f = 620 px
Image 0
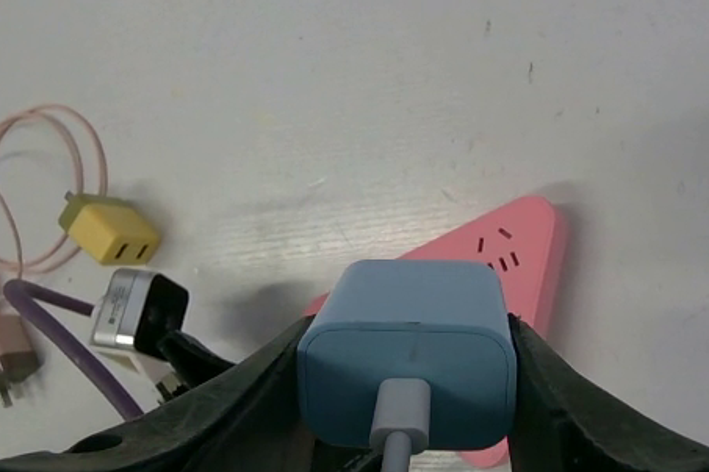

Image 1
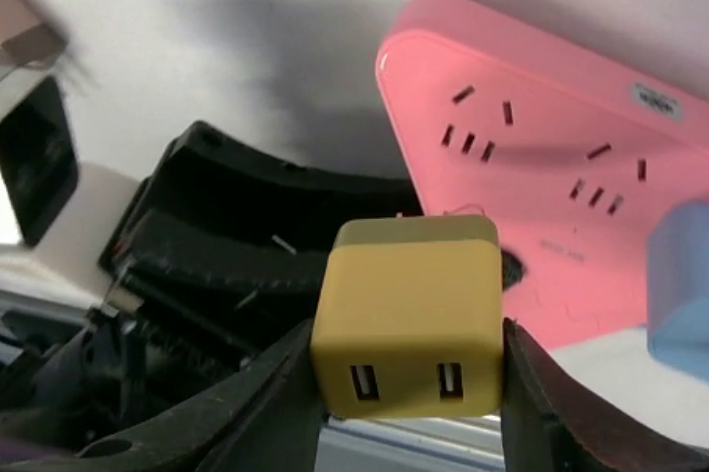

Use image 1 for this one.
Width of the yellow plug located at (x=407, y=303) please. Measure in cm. 3.9 cm.
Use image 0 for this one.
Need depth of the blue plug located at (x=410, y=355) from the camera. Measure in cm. 11.7 cm.
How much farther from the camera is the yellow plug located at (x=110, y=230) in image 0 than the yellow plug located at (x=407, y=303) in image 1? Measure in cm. 24.4 cm.
